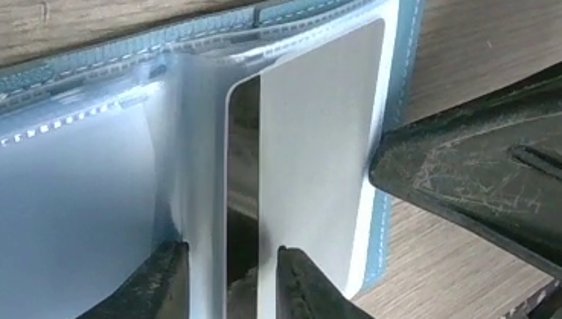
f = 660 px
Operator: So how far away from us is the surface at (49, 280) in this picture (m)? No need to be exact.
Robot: Maybe 0.13 m.
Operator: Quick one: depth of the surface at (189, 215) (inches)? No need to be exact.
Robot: I'd say 6 in.
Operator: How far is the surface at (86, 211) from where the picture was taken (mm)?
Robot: About 125 mm.
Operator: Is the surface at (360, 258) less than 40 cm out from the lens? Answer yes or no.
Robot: Yes
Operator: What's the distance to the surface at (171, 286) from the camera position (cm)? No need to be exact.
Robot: Its depth is about 12 cm.
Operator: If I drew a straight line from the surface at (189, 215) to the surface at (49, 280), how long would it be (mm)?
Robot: Somewhere around 33 mm.
